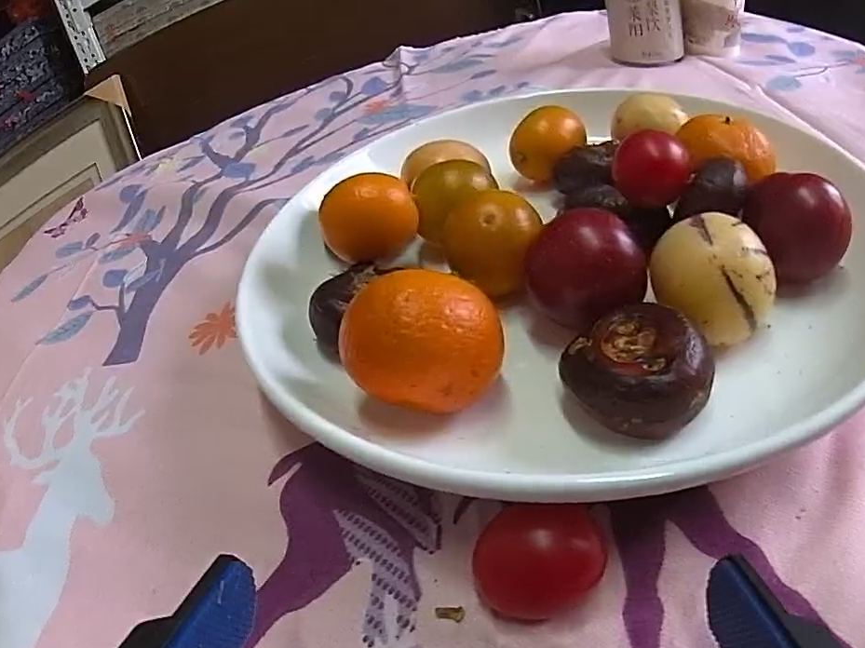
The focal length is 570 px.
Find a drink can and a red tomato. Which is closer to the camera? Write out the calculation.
Drink can: at (643, 14), depth: about 37.4 cm
Red tomato: at (540, 561), depth: about 12.4 cm
Comparison: 12.4 < 37.4
Closer to the camera: red tomato
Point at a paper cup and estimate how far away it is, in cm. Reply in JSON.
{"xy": [711, 6], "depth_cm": 36.9}
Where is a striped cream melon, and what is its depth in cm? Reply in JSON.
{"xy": [714, 276], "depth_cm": 14.9}
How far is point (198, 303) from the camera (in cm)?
26.9
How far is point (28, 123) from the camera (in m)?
0.88
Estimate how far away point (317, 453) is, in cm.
18.2
